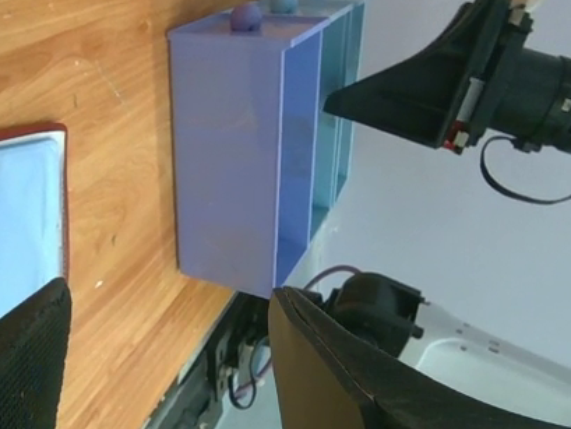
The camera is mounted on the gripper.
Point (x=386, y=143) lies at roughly 79.2 cm from the camera.
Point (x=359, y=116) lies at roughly 43.3 cm from the camera.
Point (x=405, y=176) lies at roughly 80.6 cm from the camera.
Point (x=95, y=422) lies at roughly 34.1 cm from the camera.
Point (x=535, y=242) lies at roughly 79.3 cm from the camera.
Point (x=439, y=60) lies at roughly 41.4 cm from the camera.
